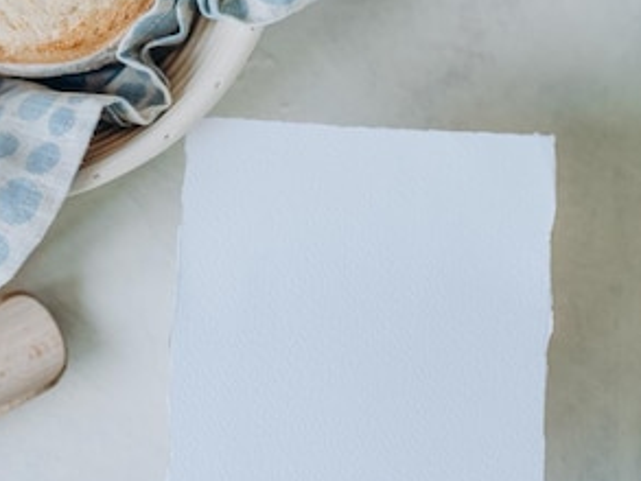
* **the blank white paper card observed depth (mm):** 804
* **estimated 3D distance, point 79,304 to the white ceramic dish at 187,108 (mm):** 130
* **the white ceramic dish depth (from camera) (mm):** 733
